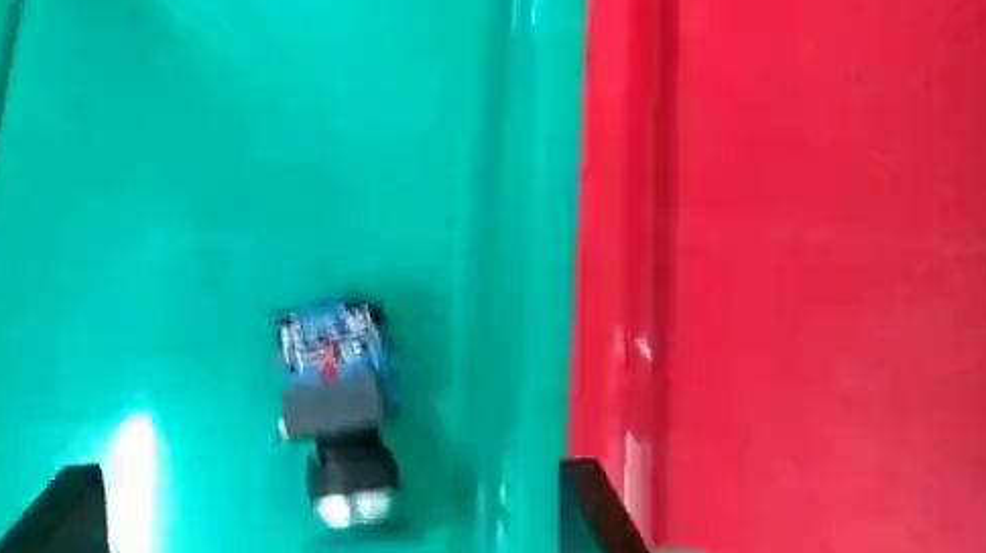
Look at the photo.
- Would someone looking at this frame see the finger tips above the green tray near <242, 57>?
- No.
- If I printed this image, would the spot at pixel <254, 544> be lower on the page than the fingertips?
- Yes.
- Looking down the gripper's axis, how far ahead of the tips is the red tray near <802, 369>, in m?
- About 0.091 meters.
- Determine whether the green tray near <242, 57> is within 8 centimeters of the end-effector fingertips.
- No.
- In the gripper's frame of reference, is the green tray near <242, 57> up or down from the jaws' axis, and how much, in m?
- Up 0.092 meters.
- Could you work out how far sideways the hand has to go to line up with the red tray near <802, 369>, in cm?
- Right 14.0 centimeters.
